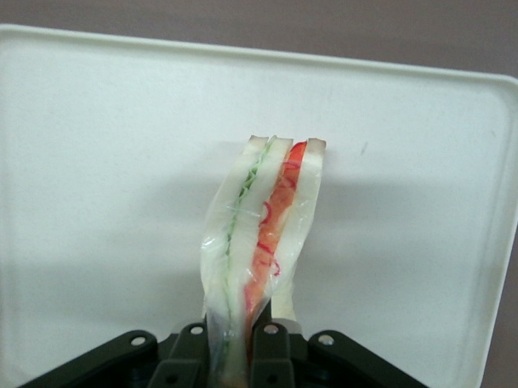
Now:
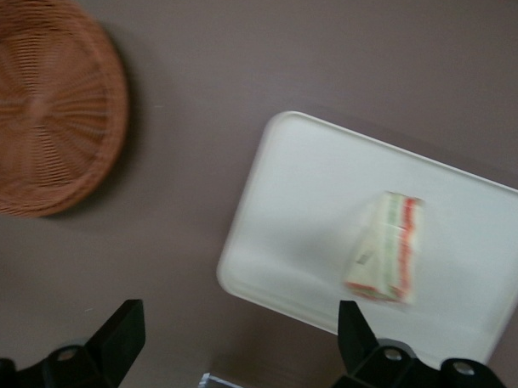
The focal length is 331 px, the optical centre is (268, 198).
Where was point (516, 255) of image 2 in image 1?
[491, 189]
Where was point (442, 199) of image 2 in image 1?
[346, 125]
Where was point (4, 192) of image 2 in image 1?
out of view
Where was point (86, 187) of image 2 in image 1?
out of view
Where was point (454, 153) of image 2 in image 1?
[343, 33]
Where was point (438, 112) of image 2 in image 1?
out of view
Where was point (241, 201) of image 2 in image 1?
out of view
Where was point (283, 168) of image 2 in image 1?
[37, 150]
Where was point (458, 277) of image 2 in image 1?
[409, 252]
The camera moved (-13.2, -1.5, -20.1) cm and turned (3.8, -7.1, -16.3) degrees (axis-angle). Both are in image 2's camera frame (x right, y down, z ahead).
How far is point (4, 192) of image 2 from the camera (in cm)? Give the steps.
Same point in image 1: out of view, so can't triangulate
Estimated depth ≈ 45.2 cm
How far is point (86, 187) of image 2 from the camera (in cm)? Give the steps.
Same point in image 1: out of view, so can't triangulate
Estimated depth ≈ 42.1 cm
